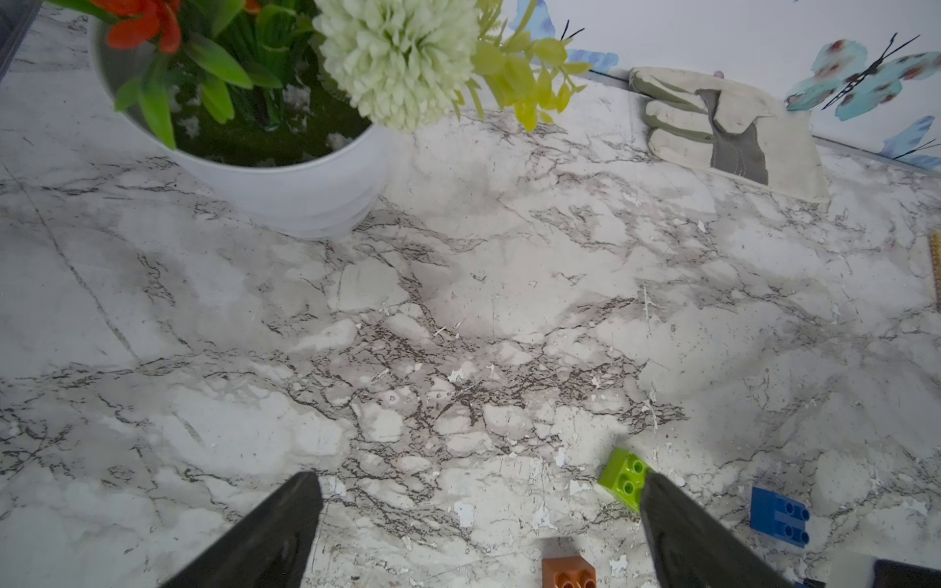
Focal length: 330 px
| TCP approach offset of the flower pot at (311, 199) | 11.2 cm. |
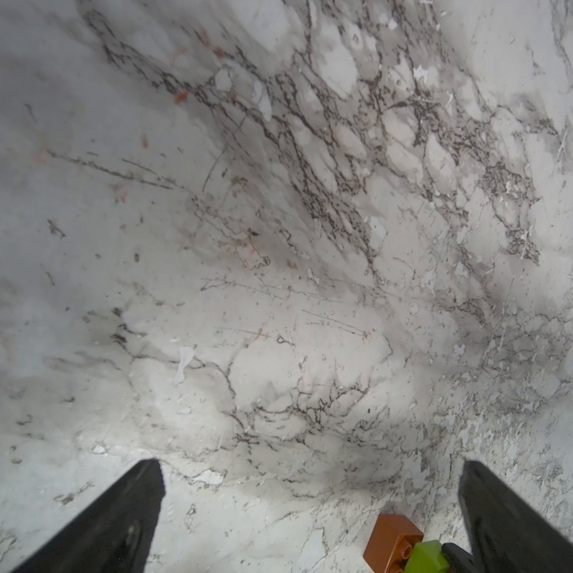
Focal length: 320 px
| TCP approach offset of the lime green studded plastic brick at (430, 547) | 5.8 cm. |
